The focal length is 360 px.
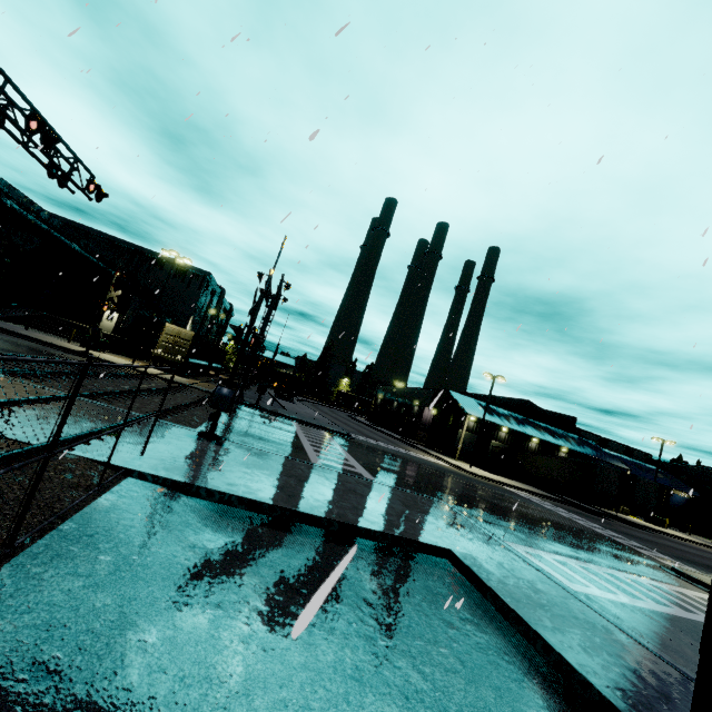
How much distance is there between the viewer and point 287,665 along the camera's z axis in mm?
3910

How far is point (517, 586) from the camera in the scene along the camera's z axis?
23.7 feet

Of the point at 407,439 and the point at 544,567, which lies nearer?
the point at 544,567

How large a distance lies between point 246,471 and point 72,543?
493 cm

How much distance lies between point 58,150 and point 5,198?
20592mm

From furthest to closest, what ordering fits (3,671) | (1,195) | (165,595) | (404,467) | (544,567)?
(1,195) → (404,467) → (544,567) → (165,595) → (3,671)

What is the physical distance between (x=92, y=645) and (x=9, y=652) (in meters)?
0.56

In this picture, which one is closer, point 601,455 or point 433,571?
point 433,571

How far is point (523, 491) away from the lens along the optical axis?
31906 mm

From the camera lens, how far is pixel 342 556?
708cm

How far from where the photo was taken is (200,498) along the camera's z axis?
7.04m

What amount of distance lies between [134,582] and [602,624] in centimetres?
803

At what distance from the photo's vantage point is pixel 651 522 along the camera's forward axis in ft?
135

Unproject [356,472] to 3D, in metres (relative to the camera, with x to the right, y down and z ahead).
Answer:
(0.02, 5.01, 15.34)

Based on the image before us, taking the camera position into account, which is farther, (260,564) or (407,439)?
(407,439)

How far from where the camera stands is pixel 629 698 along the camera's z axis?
15.0 feet

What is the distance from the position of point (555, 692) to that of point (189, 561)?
5.41 m

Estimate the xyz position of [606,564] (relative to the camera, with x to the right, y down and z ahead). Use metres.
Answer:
(9.38, 7.80, 13.31)

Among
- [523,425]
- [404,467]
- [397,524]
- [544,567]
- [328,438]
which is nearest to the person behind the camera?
[397,524]

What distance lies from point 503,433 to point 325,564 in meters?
46.5

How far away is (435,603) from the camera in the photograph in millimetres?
6418

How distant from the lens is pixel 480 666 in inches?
197

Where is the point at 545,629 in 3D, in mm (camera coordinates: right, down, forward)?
(3064, 4411, 5750)
